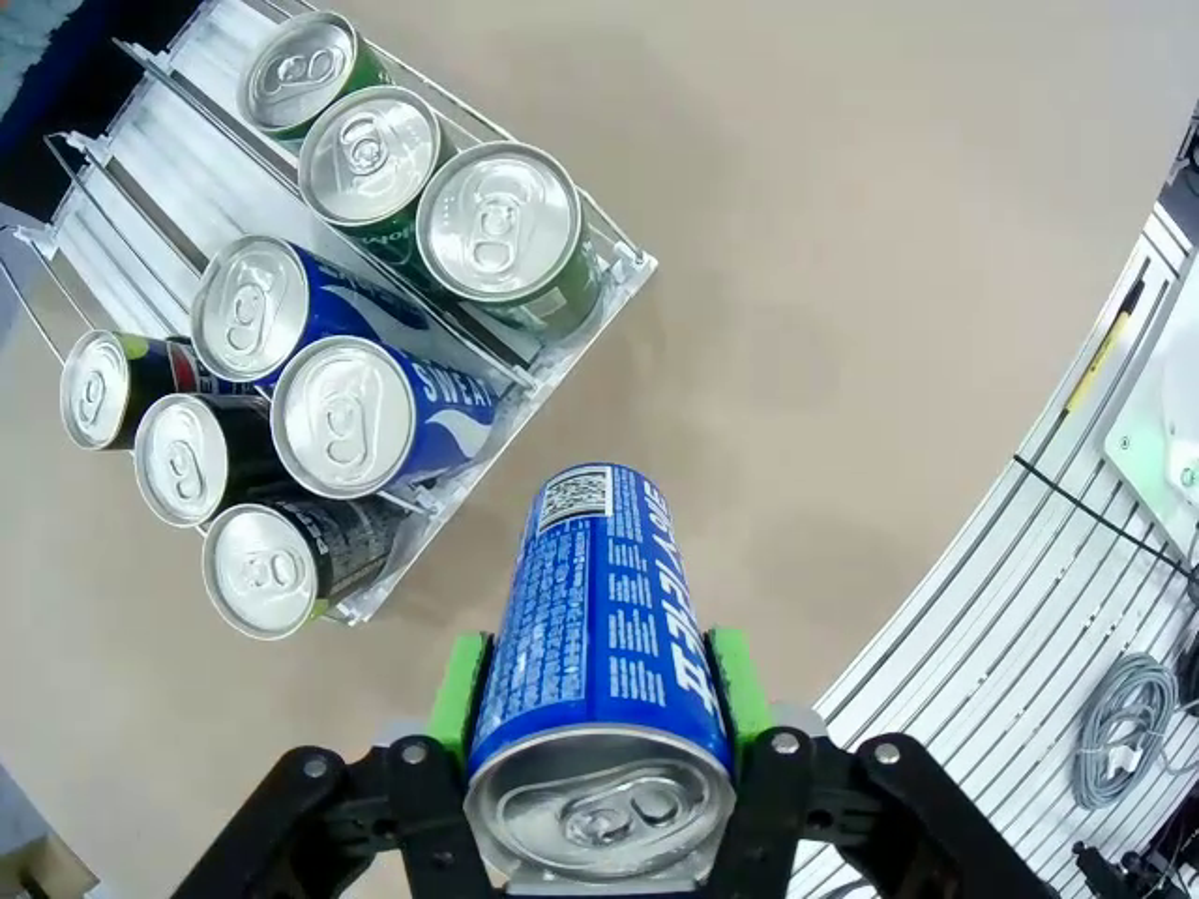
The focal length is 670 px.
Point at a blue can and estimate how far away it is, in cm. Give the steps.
Location: (598, 645)
Edge pixels: (486, 678), (712, 678)
Apparent size = 712 - 486 = 226 px
True size ≈ 4.3 cm
Distance = focal length · true size / apparent size = 670 · 4.3 / 226 = 12.7 cm
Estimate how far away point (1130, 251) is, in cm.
31.2
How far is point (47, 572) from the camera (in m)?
0.372
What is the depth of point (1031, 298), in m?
0.321
